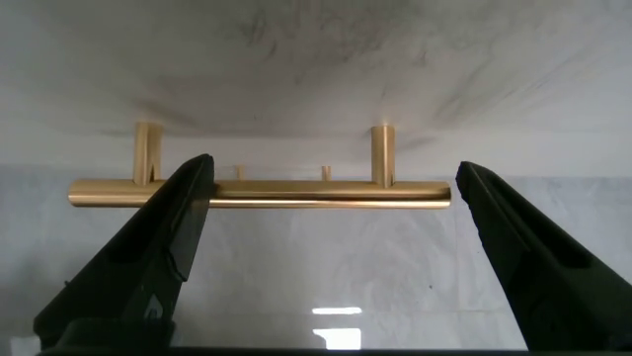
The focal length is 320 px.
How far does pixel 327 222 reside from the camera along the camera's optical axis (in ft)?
1.74

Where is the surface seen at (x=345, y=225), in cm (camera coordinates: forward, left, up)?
(53.7, -5.2, -8.0)

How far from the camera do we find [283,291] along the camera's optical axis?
534 millimetres

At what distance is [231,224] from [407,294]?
0.32 m

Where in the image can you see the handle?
[295,193]

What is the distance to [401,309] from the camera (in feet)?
1.81

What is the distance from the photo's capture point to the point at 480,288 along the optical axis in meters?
0.55

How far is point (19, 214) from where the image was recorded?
507mm

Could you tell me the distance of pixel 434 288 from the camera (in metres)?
0.55

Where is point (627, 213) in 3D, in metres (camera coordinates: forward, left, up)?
(0.532, -0.521, -0.058)

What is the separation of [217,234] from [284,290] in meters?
0.14

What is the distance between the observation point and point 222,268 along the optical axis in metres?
0.53

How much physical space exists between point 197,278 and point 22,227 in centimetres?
28.1

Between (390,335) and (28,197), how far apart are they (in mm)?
634

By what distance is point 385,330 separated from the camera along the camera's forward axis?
553 mm
